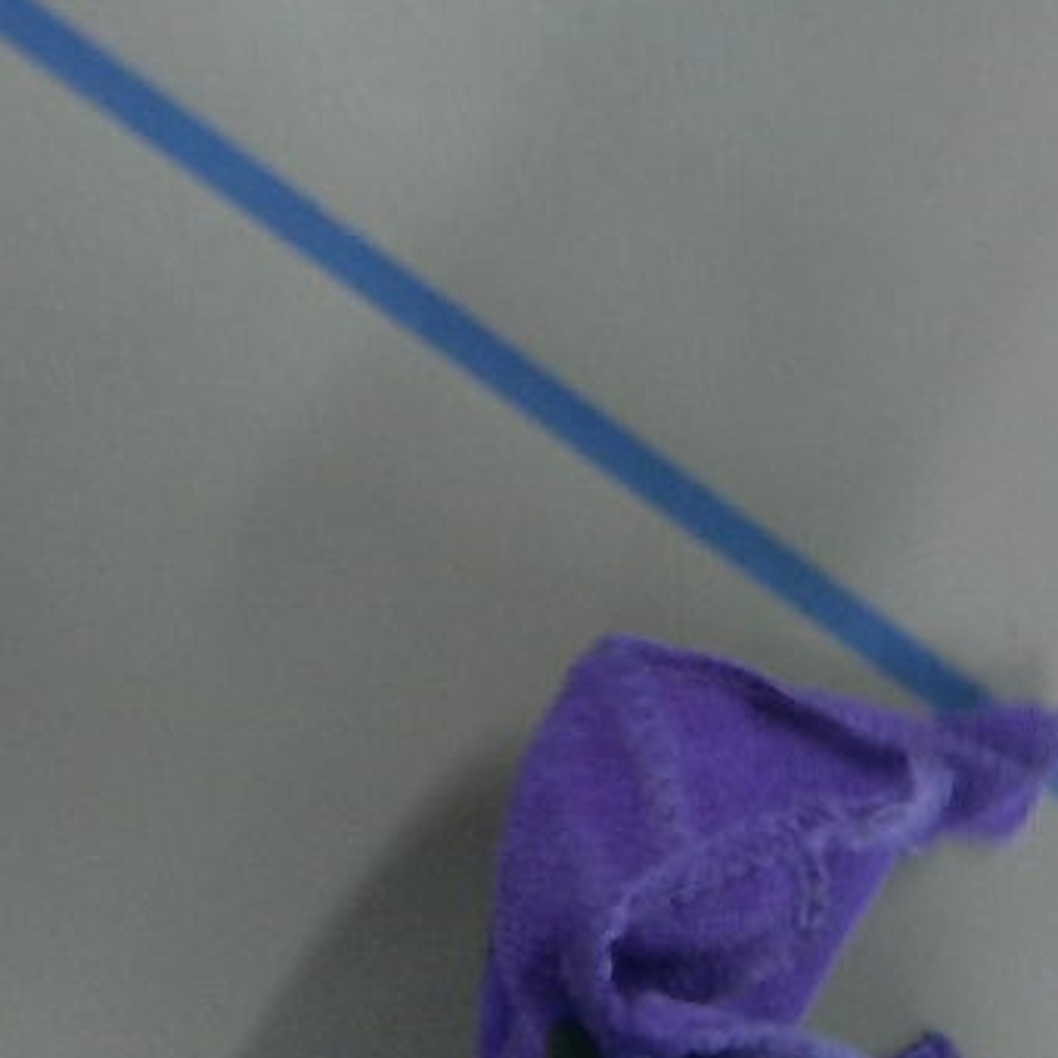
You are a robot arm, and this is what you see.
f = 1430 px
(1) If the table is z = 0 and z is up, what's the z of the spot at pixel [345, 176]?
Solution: around 0 millimetres
